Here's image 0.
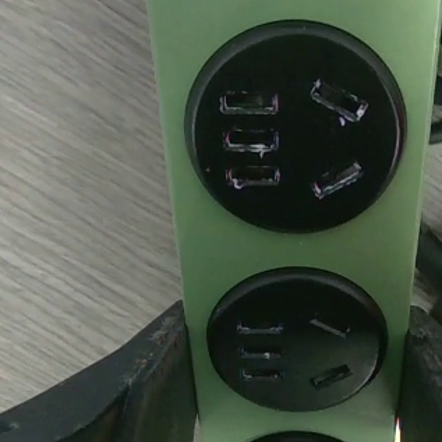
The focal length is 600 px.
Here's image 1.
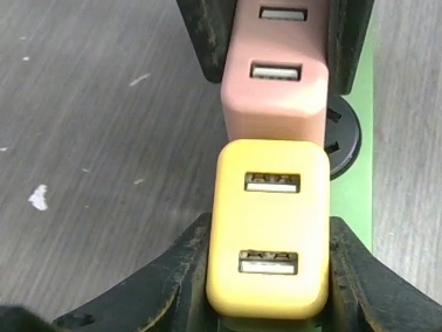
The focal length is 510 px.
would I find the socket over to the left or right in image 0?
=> right
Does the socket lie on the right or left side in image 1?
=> right
